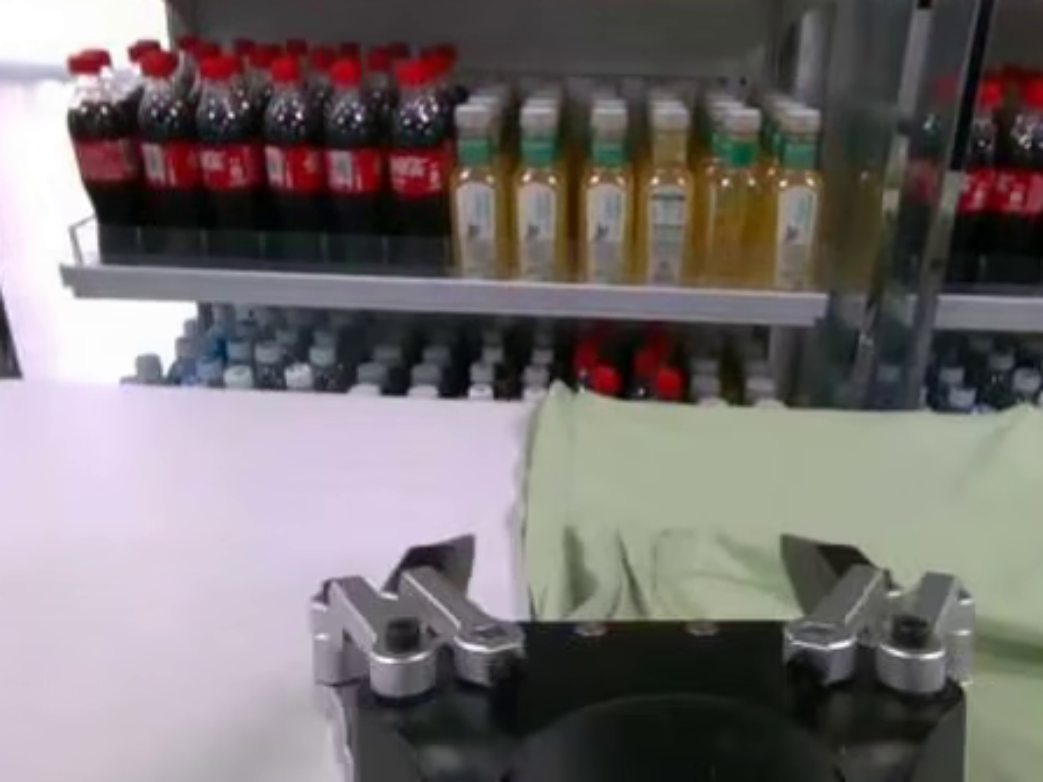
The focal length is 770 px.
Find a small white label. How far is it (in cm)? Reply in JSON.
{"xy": [601, 196], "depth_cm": 85.9}
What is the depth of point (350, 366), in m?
1.03
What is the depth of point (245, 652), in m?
0.25
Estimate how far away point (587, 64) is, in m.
1.15
